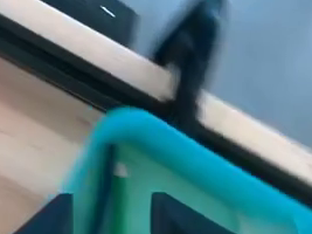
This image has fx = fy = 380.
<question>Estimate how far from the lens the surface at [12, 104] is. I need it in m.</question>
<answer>0.227 m</answer>
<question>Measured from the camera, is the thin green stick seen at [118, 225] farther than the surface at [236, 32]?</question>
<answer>No</answer>
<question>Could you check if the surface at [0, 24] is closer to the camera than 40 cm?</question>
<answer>Yes</answer>
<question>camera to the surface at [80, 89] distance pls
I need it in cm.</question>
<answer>22.8 cm</answer>
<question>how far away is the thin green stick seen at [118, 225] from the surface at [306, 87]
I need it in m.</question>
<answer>0.817 m</answer>
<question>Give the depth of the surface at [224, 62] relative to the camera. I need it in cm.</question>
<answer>90.2 cm</answer>
